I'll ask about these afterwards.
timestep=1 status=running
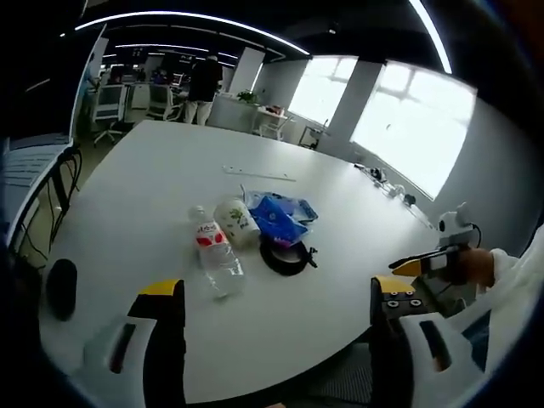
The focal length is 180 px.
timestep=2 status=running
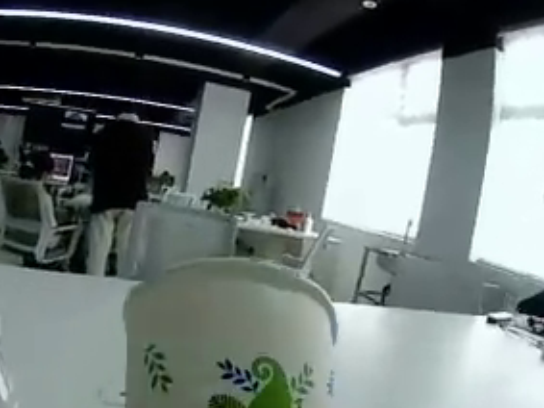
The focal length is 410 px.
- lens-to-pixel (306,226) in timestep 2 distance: 396 cm.
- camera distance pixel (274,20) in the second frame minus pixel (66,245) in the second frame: 111 cm.
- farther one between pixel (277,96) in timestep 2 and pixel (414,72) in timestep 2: Pixel (277,96) in timestep 2.
